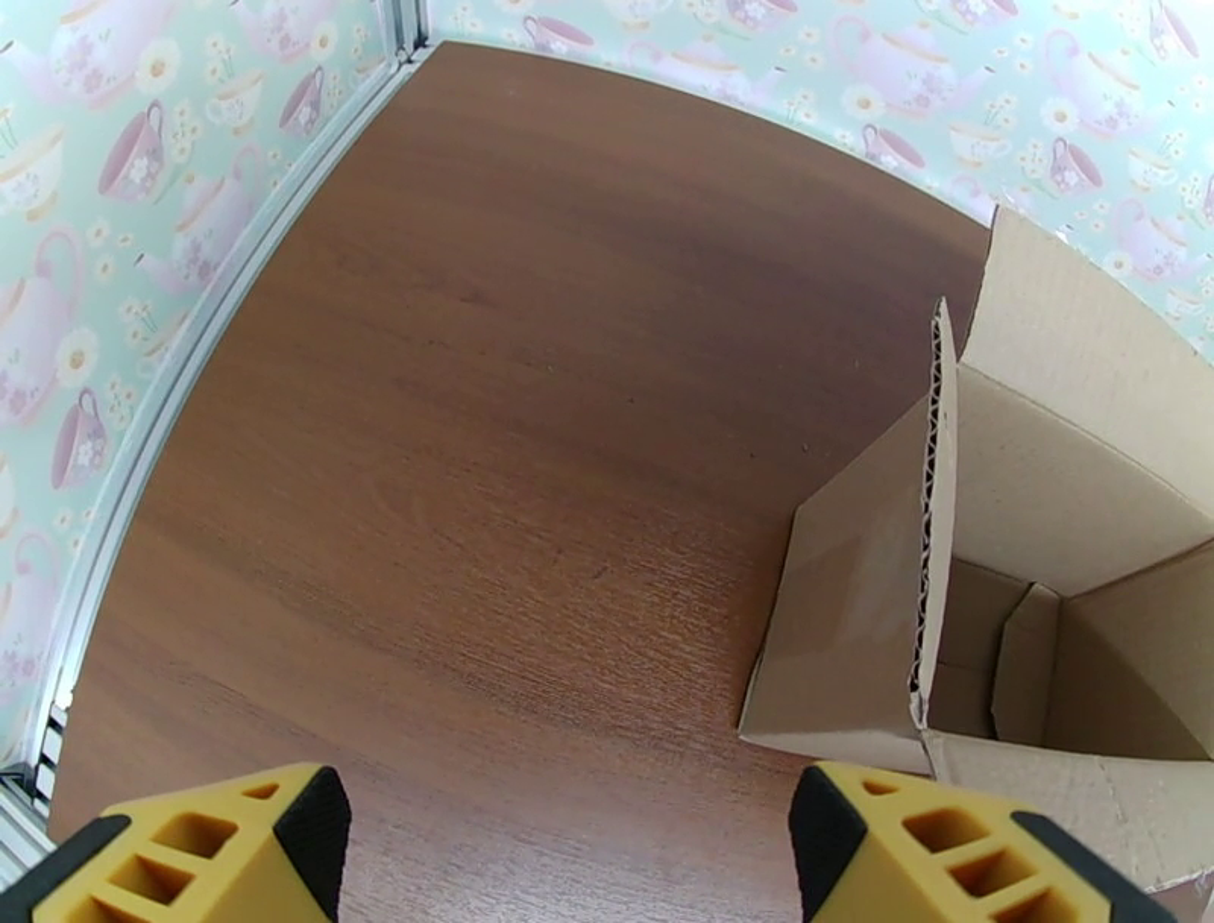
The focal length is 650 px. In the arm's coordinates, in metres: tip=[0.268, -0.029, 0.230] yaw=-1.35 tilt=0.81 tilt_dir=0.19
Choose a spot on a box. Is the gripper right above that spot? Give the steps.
Box: at (993, 620)
Spot straight below the gripper: (564, 725)
Offset right in the picture ≈ 0.272 m
Offset up in the picture ≈ 0.039 m
Picture right, in the arm's axes = (cos(yaw), sin(yaw)) = (cos(-1.35), sin(-1.35)) = (0.219, -0.976)
Picture up, in the arm's axes = (-sin(yaw), cos(yaw)) = (0.976, 0.219)
Move = offset right × picture right + offset up × picture up = 0.272 × (0.219, -0.976) + 0.039 × (0.976, 0.219) = (0.098, -0.257) m
Goal = tip + move = (0.268, -0.029) + (0.098, -0.257) = (0.366, -0.286) m
Distance to move = √(0.098² + (-0.257)²) = 0.275 m
Lined up (within 0.02 m)? 0.275 ≥ 0.02, so no
